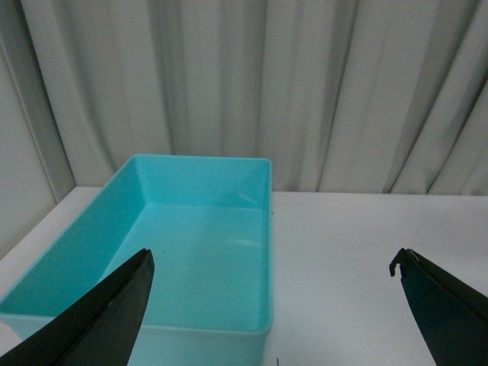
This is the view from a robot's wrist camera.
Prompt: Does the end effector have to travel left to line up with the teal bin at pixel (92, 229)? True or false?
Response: True

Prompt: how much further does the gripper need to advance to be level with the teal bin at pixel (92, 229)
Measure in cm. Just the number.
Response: 23.8

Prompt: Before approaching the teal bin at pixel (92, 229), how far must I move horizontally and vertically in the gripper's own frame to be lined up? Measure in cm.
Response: left: 20.6 and down: 17.7

